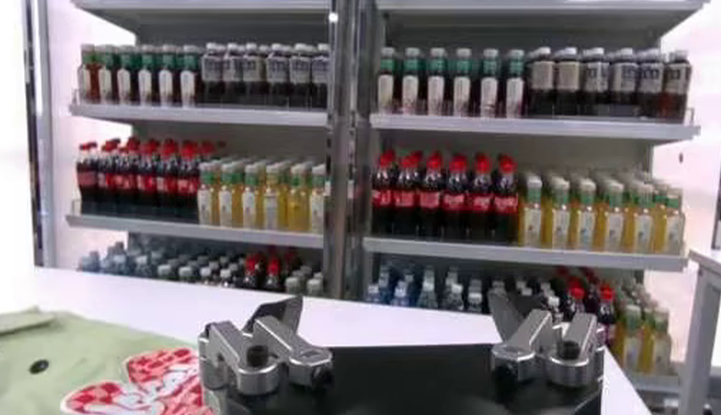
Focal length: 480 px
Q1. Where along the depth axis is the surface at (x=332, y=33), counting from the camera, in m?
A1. Along the camera's viewing axis, the surface at (x=332, y=33) is 1.24 meters out.

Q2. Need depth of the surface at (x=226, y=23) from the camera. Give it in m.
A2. The surface at (x=226, y=23) is at a depth of 1.63 meters.

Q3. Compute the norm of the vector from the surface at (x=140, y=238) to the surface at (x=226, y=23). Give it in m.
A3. Straight-line distance, the surface at (x=140, y=238) to the surface at (x=226, y=23): 0.86 meters.

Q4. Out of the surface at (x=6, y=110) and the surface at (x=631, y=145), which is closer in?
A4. Comparing the surface at (x=6, y=110) and the surface at (x=631, y=145), the smaller distance from the camera belongs to the surface at (x=631, y=145).

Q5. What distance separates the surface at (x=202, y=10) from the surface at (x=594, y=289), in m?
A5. The real-world distance between the surface at (x=202, y=10) and the surface at (x=594, y=289) is approximately 1.43 meters.

